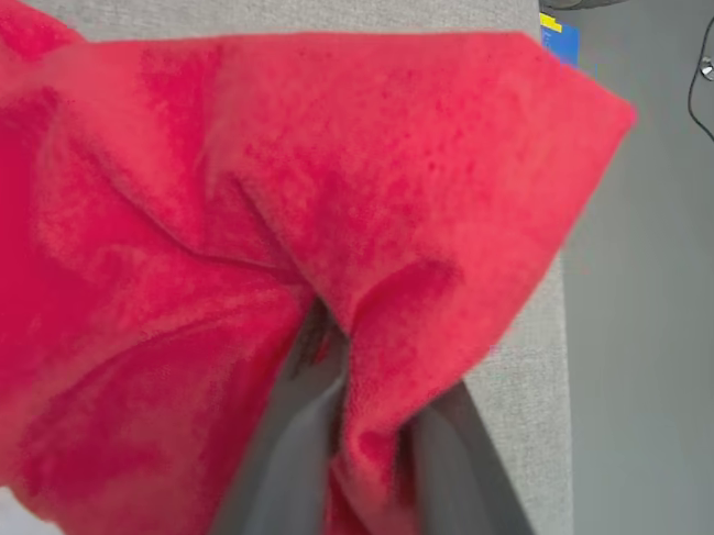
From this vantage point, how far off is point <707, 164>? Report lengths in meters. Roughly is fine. It's about 1.03 m away.
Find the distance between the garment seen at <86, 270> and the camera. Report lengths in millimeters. The depth is 136 mm.
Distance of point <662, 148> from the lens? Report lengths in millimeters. It's about 987 mm away.
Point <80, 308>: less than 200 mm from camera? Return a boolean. True
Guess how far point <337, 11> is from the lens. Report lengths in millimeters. It's roughly 226 mm from the lens.
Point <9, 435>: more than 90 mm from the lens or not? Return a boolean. True
